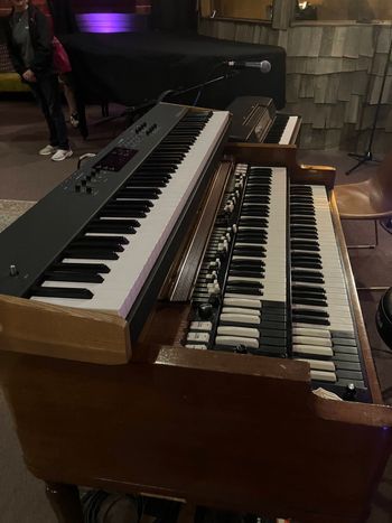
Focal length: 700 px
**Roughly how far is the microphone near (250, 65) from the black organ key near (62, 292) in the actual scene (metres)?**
1.28m

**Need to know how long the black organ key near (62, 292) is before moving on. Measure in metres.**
0.11m

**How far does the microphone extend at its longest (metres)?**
0.14m

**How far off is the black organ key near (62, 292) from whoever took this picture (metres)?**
1.23m

